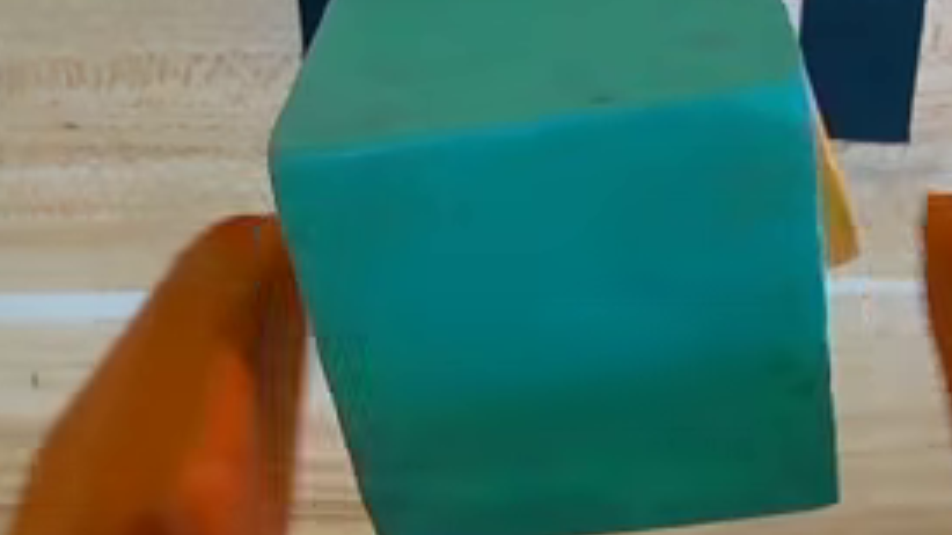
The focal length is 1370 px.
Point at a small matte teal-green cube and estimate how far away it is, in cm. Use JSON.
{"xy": [561, 227], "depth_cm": 10.9}
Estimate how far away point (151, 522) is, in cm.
10.3
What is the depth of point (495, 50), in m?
0.12
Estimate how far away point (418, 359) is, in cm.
11.5
